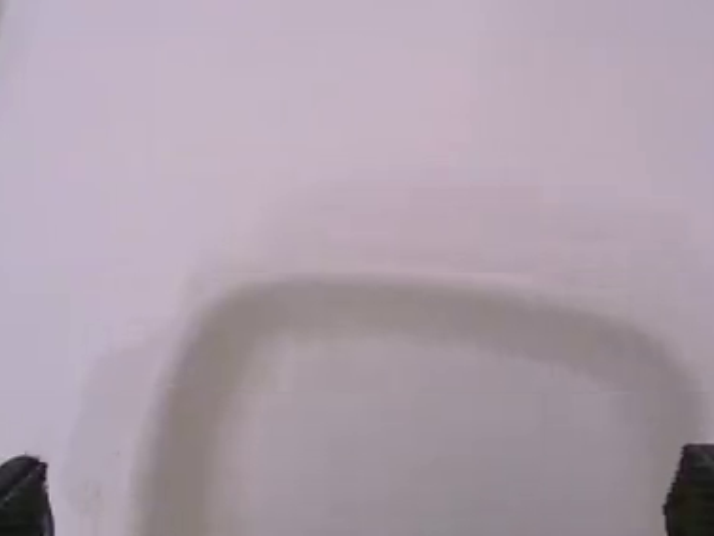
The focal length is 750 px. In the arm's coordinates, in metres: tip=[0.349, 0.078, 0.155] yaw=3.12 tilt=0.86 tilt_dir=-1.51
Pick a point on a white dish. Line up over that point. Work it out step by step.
White dish: pixel (415, 459)
Spot straight below the gripper: (422, 518)
Offset right in the picture: about -0.002 m
Offset up in the picture: about 0.021 m
Picture right, in the arm's axes = (cos(yaw), sin(yaw)) = (cos(3.12), sin(3.12)) = (-1.000, 0.022)
Picture up, in the arm's axes = (-sin(yaw), cos(yaw)) = (-0.022, -1.000)
Move = offset right * picture right + offset up * picture up = -0.002 * (-1.000, 0.022) + 0.021 * (-0.022, -1.000) = (0.002, -0.021) m
New position = tip + move = (0.349, 0.078) + (0.002, -0.021) = (0.351, 0.057) m
Distance to move = sqrt(0.002^2 + (-0.021)^2) = 0.021 m
Lined up before moving (within 0.02 m)? 0.021 >= 0.02, so no
